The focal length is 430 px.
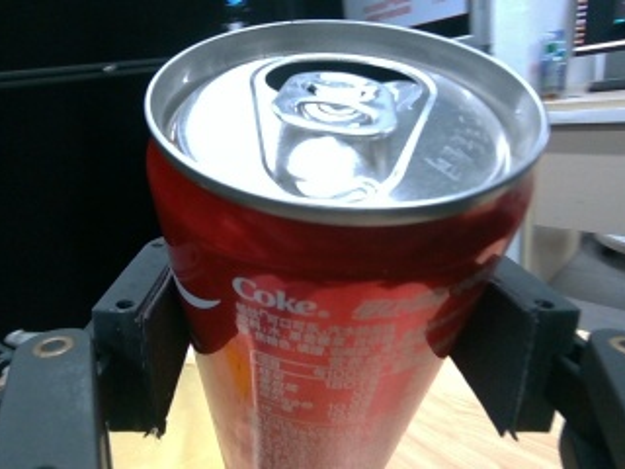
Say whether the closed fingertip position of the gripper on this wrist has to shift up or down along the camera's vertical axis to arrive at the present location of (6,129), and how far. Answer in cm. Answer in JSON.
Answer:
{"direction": "up", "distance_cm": 20.1}

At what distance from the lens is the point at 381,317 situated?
61 mm

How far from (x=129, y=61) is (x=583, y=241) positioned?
6.885 feet

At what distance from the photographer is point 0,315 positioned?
0.796m

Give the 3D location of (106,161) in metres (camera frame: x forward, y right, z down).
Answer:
(0.893, -0.451, -0.160)

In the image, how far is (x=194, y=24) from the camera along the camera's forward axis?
978mm

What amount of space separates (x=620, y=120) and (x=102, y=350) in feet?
5.051

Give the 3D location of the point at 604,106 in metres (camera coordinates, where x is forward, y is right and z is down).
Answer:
(1.291, 0.841, -0.371)

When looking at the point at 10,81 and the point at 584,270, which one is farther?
the point at 584,270

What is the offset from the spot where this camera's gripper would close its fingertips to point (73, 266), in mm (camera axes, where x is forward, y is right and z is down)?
(773, -522, 64)

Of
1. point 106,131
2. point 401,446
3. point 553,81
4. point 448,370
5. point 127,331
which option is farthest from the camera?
point 553,81

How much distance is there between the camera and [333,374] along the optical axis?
68 millimetres

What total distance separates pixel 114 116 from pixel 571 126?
51.43 inches

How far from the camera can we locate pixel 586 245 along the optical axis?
206.0cm

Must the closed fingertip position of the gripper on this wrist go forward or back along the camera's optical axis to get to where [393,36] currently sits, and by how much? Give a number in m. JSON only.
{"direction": "back", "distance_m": 0.020}

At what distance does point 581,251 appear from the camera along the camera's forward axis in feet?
6.609

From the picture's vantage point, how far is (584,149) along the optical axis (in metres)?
1.356

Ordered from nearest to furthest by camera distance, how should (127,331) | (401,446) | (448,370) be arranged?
(127,331) < (401,446) < (448,370)

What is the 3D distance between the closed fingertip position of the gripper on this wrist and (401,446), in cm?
34.6

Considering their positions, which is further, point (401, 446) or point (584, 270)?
point (584, 270)

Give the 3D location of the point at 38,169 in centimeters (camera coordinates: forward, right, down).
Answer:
(79.5, -54.3, -13.0)

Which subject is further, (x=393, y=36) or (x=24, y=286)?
(x=24, y=286)

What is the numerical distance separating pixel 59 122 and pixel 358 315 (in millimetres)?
935

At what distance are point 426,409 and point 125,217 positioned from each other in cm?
78.9

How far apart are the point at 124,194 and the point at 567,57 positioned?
4.732ft

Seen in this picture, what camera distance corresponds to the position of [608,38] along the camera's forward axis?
136.9 centimetres

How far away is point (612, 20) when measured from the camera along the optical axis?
134.5 centimetres
